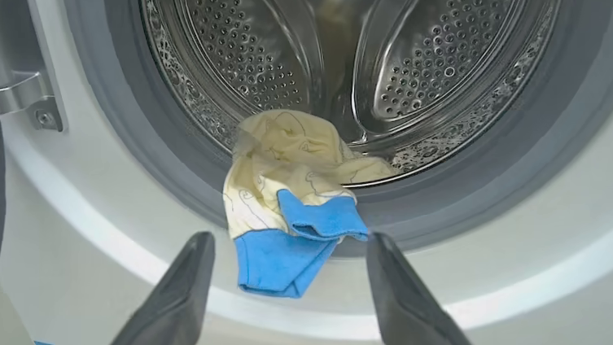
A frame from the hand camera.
closest between the point at x=559, y=249 and the point at x=57, y=12 = the point at x=57, y=12
depth at the clothes @ x=291, y=203 = 11 inches
farthest of the point at x=355, y=339 and the point at x=580, y=30 = the point at x=355, y=339
estimated depth of the point at x=562, y=67 = 9 inches
the point at x=58, y=215 z-depth = 12 inches
the point at x=496, y=203 z distance from camera = 11 inches
